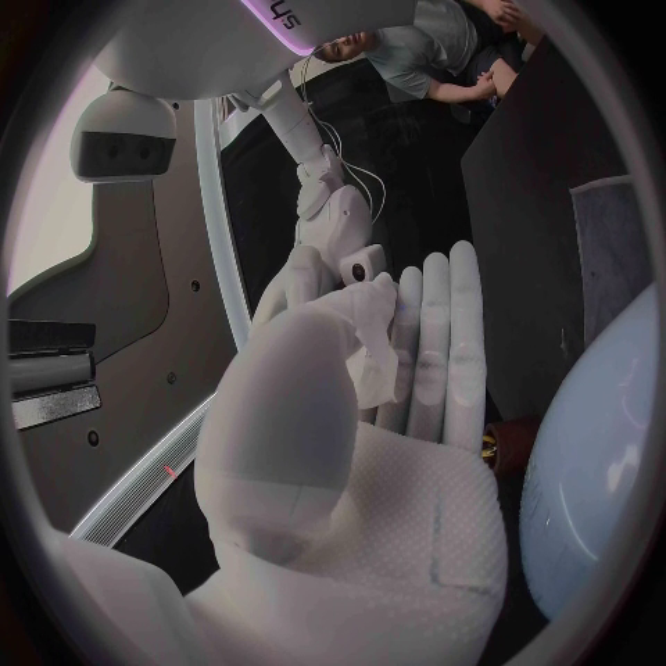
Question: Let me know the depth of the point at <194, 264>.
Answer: Approximately 124.2 centimetres.

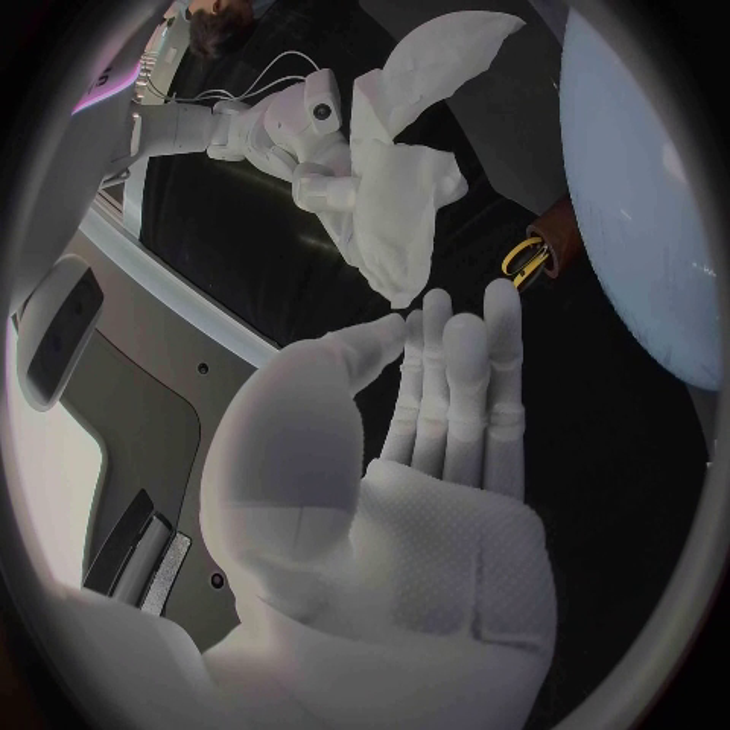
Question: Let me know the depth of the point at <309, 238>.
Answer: Approximately 106.5 centimetres.

